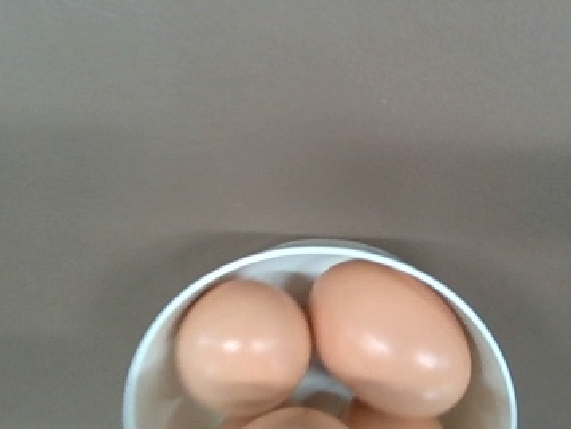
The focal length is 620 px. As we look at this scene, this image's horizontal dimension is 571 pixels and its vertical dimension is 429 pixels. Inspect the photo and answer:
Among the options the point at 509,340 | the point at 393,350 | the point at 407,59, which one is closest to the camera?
the point at 393,350

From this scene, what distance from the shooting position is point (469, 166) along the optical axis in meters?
0.205

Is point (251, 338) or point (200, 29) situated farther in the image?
point (200, 29)

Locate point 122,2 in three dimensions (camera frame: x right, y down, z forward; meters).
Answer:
(-0.051, -0.067, 0.203)

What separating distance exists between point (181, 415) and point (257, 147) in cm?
9.1

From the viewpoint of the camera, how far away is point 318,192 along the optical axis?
0.212 metres

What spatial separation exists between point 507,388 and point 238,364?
0.080 m

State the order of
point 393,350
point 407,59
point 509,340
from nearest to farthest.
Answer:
point 393,350 → point 407,59 → point 509,340

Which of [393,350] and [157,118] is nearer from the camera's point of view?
[393,350]

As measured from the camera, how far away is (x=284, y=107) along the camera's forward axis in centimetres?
20.6

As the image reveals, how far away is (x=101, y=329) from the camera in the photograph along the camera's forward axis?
0.233 metres

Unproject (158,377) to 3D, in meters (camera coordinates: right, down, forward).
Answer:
(-0.039, 0.051, 0.195)

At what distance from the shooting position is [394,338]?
178 mm

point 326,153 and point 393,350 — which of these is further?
point 326,153

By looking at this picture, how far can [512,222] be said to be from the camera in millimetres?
208

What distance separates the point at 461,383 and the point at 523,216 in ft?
0.210

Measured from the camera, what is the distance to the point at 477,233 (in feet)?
0.690

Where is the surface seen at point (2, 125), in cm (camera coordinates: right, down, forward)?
(-9.5, -3.0, 21.7)

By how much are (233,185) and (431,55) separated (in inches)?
3.09

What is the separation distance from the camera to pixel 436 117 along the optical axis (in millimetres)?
202

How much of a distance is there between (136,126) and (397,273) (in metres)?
0.100

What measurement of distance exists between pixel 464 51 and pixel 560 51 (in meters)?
0.031

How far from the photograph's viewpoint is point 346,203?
21.2 centimetres
